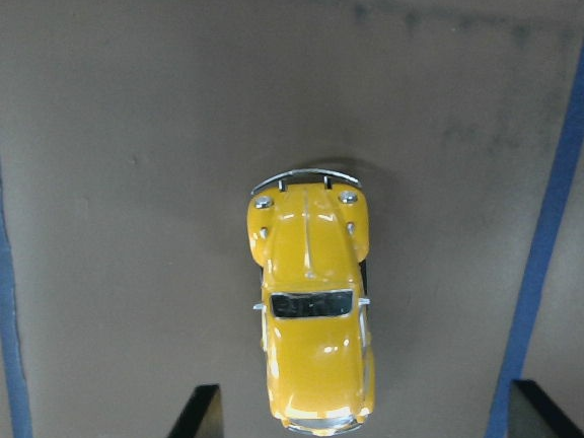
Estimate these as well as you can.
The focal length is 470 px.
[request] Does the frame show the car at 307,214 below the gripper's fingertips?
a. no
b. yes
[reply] a. no
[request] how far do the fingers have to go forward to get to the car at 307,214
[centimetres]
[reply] 2.1cm
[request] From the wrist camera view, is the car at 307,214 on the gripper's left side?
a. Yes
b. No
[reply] a. Yes
